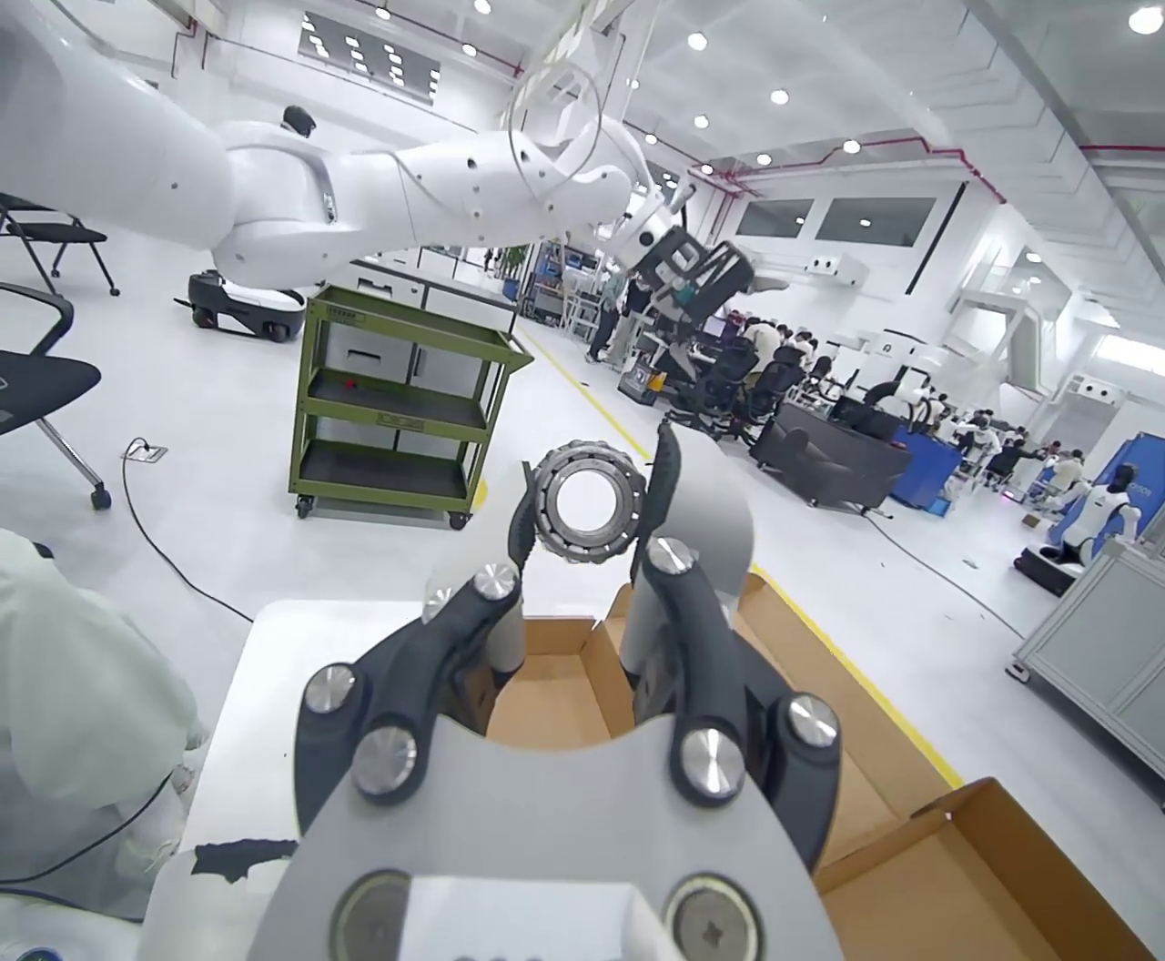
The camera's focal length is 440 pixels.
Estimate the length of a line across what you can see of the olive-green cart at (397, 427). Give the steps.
Real size ≈ 73.4 cm
Opposite edges: (379, 504), (425, 311)
Size in pixels = √((425 − 379)² + (504 − 311)²) = 198 px
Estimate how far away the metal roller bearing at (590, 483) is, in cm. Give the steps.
Real size ≈ 3.5 cm
Opposite edges: (590, 441), (590, 562)
Size in pixels = 562 − 441 = 121 px
Depth = focal length × real size ÷ size in pixels = 440 × 3.5 ÷ 121 = 12.7 cm
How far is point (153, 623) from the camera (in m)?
1.056
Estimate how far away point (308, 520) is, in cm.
157.8
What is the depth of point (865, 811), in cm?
40.4
